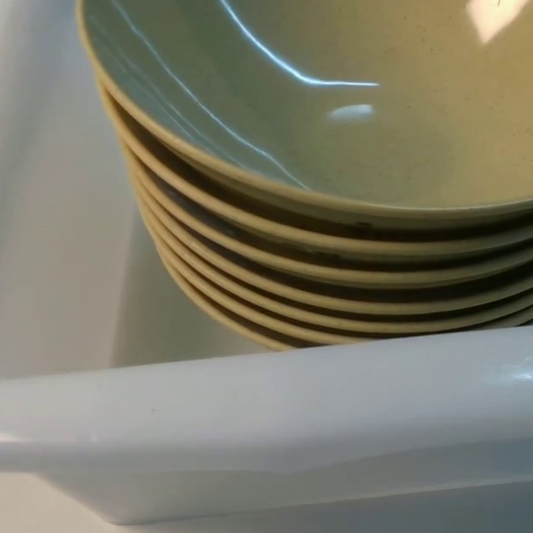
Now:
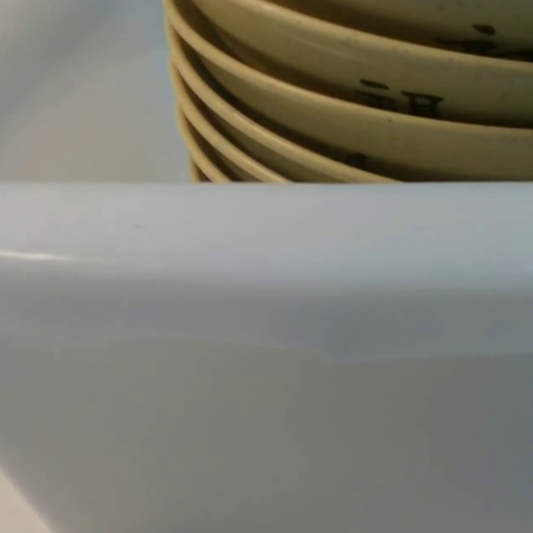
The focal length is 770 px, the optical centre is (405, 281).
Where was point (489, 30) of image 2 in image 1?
[367, 224]
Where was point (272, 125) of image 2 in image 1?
[223, 253]
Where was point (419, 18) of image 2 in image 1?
[319, 217]
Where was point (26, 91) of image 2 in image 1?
[11, 194]
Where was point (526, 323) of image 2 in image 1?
[403, 440]
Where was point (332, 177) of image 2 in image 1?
[272, 289]
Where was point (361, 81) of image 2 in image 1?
[285, 244]
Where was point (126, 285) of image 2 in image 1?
[161, 448]
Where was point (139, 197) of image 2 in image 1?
[155, 382]
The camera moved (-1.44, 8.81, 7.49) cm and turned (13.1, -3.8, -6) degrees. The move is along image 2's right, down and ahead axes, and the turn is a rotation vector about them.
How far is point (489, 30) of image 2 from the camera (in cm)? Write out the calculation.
In image 1: (367, 224)
Lens distortion: small
Without the rotation = (367, 224) rotated by (-13.1, 3.8, 6) degrees = (415, 400)
Parallax in y = 400 - 30 = 370 px
Pixels from centre = 400 - 281 = 119 px
Depth = (focal length · move down - pixels from centre · move ahead) / parallax = (770 · 8.81 - 119 · 7.49) / 370 = (6783.7 - 891.31) / 370 = 5892.39 / 370 = 15.9 cm
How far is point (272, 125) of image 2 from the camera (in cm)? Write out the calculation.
In image 1: (223, 253)
Lens distortion: small
Without the rotation = (223, 253) rotated by (-13.1, 3.8, 6) degrees = (269, 413)
Parallax in y = 413 - 125 = 288 px
Pixels from centre = 413 - 281 = 132 px
Depth = (focal length · move down - pixels from centre · move ahead) / parallax = (770 · 8.81 - 132 · 7.49) / 288 = (6783.7 - 988.68) / 288 = 5795.02 / 288 = 20.1 cm
